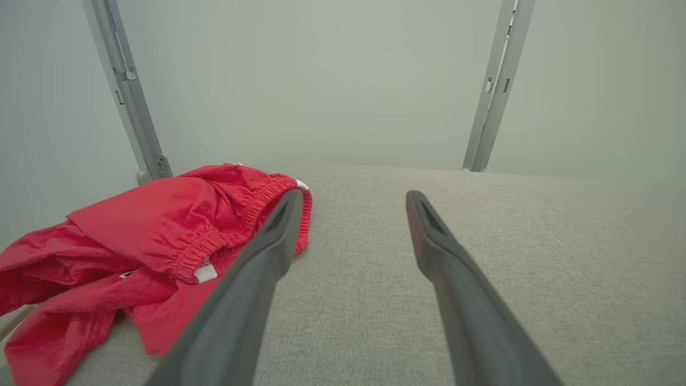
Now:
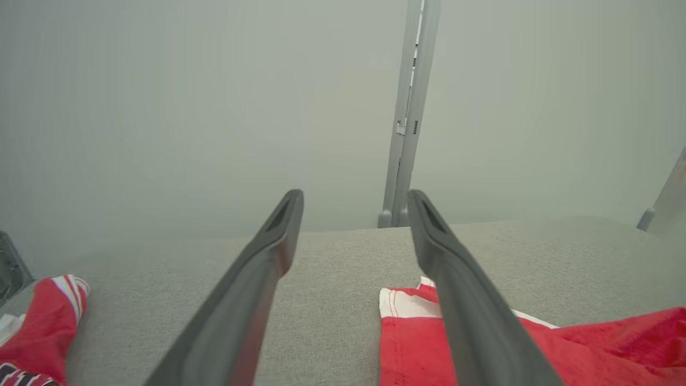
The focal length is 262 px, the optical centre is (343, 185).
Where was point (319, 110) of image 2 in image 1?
[413, 64]
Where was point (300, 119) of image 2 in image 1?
[395, 72]
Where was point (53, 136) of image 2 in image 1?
[203, 83]
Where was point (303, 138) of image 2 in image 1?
[395, 90]
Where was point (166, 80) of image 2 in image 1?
[289, 37]
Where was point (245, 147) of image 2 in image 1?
[345, 97]
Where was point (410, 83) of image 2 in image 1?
[507, 38]
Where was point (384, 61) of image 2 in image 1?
[482, 15]
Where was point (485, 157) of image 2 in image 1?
[582, 119]
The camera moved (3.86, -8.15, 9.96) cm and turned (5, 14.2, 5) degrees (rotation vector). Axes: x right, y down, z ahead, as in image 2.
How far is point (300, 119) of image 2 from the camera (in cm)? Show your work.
In image 1: (395, 72)
Lens distortion: small
Corrected for the turn = (395, 72) rotated by (-5, -14.2, -5) degrees = (320, 98)
Parallax in y = 98 - 119 = -21 px
Pixels from centre = 98 - 185 = -87 px
Depth = (focal length * move down - pixels from centre * move ahead) / parallax = (262 * (-8.15) - (-87) * 9.96) / (-21) = (-2135.3 - (-866.52)) / (-21) = -1268.78 / (-21) = 60.4 cm
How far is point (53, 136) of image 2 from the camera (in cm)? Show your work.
In image 1: (203, 83)
Lens distortion: too large to triangulate
Estimated depth ≈ 53.2 cm
